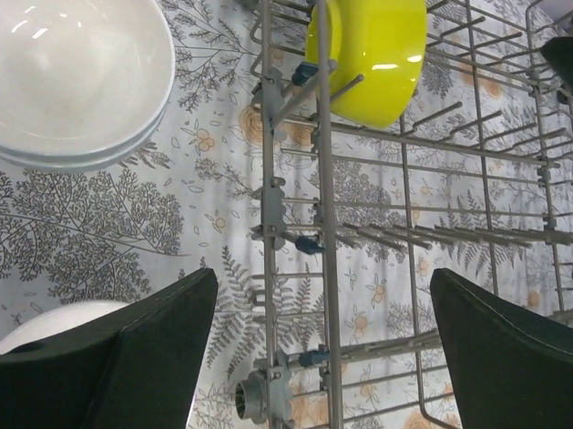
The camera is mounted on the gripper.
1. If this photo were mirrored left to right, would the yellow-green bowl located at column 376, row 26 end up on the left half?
Yes
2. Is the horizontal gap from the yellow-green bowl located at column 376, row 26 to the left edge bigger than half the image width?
Yes
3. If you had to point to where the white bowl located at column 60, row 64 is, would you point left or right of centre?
Left
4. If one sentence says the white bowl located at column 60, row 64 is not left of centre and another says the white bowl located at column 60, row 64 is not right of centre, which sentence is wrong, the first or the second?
The first
